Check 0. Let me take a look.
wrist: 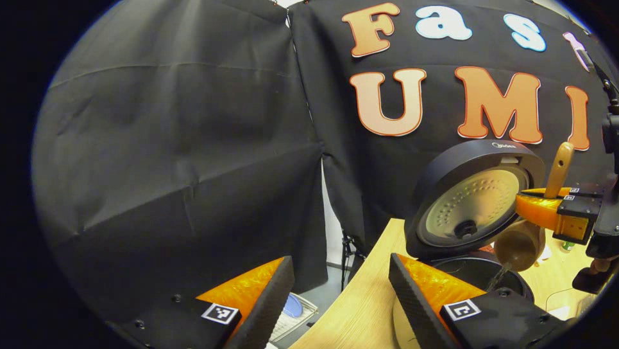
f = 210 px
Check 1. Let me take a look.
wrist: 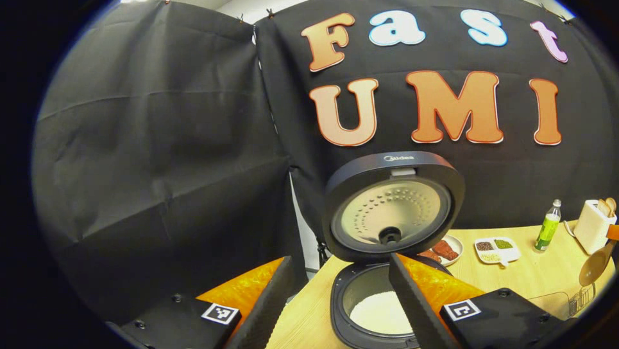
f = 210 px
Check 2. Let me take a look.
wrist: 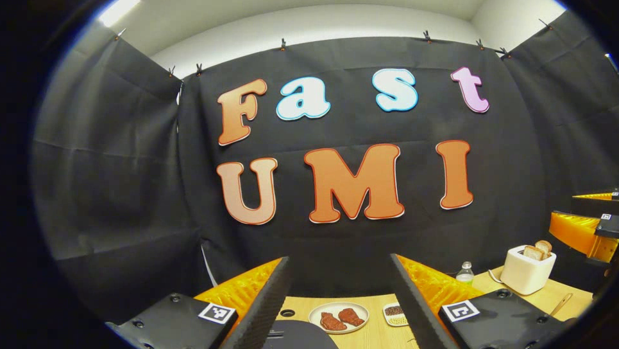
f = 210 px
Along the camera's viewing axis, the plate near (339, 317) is 53.5 centimeters out.
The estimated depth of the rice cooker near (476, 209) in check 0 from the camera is 23.8 centimeters.
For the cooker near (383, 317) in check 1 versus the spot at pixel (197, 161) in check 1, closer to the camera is the cooker near (383, 317) in check 1.
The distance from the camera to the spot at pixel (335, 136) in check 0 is 97.6 centimeters.
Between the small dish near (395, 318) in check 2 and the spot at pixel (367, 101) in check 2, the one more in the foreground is the small dish near (395, 318) in check 2.
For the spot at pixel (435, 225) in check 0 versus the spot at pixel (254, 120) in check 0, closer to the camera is the spot at pixel (435, 225) in check 0.
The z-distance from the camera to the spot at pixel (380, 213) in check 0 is 96.8 centimeters.
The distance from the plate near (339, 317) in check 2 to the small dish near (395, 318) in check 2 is 19.1 centimeters.
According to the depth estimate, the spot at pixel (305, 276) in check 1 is 122.1 centimeters from the camera.
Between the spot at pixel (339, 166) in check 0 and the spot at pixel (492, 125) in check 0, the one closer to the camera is the spot at pixel (492, 125) in check 0.
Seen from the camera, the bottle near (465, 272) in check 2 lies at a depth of 40.7 centimeters.
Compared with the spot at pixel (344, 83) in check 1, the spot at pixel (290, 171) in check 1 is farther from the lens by 31.3 centimeters.
